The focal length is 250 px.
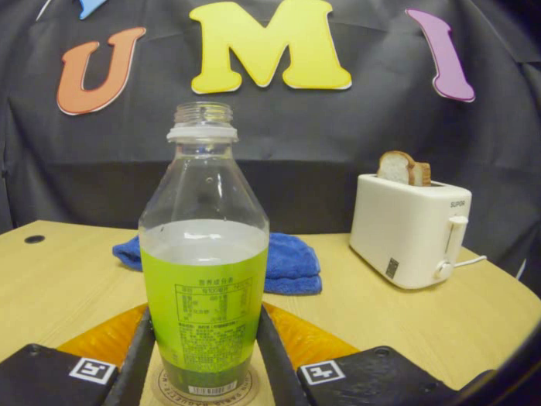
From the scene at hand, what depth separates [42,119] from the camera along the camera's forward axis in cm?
52.0

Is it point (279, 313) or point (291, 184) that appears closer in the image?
point (279, 313)

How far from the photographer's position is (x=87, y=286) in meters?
0.270

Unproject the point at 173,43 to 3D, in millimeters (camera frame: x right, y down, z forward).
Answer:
(-214, -459, 470)

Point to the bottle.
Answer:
(204,276)

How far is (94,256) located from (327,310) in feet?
1.373

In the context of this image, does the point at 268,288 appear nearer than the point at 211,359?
No

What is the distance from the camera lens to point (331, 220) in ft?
1.709

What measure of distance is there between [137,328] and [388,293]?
321 mm

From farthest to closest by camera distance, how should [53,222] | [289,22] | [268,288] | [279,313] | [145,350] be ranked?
[53,222], [289,22], [268,288], [279,313], [145,350]

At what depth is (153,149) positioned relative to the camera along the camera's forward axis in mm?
513

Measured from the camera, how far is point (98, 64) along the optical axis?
49.1cm

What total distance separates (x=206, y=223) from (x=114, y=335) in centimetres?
7.4

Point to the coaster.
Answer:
(206,404)

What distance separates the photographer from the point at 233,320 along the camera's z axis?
0.322 ft

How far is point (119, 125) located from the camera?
512 mm

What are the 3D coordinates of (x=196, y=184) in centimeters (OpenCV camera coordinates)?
(-2.9, -0.9, 9.6)

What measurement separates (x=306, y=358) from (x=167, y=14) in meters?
0.812

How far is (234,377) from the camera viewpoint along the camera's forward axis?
0.111 meters
